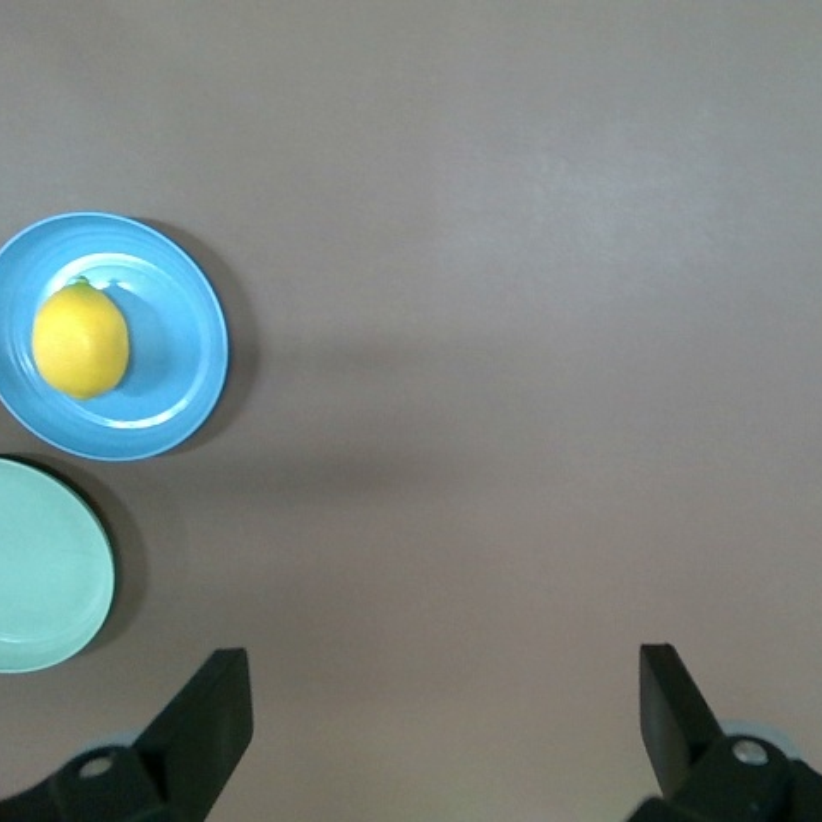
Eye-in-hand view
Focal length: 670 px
The gap between the jaw tips and the lemon is about 0.448 m.
